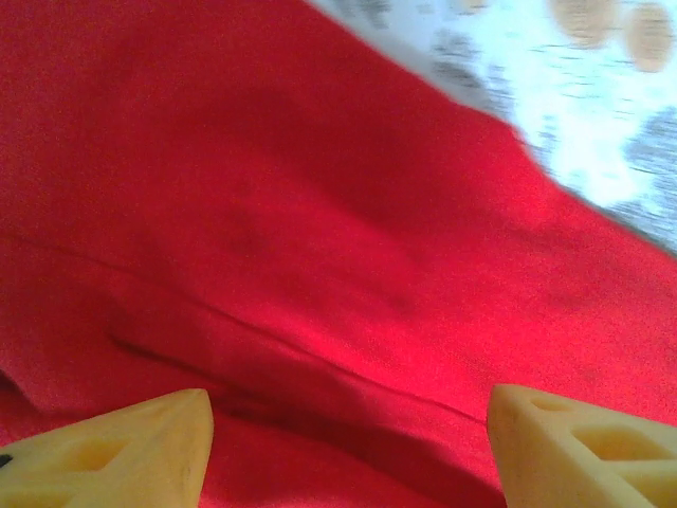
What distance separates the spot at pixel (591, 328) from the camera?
17.7 cm.
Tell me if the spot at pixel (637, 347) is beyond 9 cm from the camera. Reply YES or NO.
YES.
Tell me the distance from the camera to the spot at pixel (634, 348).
18.8 cm.
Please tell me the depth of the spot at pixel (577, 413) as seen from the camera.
7.5 cm.
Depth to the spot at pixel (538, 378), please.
17.0 cm.
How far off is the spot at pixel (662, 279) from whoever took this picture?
19.0 cm.
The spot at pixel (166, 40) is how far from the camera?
10.7 cm.
